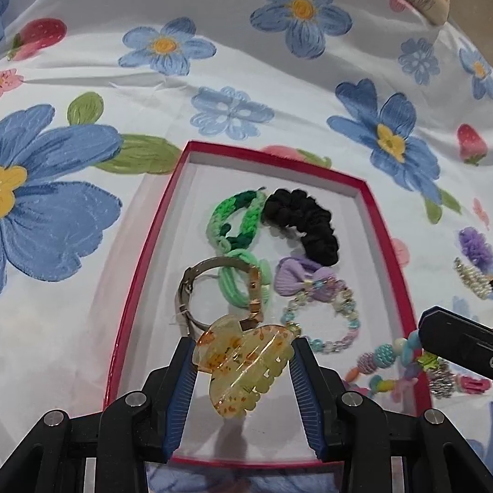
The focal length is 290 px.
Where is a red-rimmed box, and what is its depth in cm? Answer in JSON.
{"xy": [152, 251], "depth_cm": 20.2}
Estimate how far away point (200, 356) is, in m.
0.10
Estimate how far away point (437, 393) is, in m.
0.20
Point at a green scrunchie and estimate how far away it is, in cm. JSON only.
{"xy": [236, 219], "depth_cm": 25.6}
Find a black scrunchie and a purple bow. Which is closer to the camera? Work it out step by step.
Black scrunchie: pixel (302, 228), depth ≈ 24.7 cm
Purple bow: pixel (302, 279), depth ≈ 22.1 cm
Compare the depths: 22.1 < 24.7
Closer to the camera: purple bow
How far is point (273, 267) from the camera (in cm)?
23.5
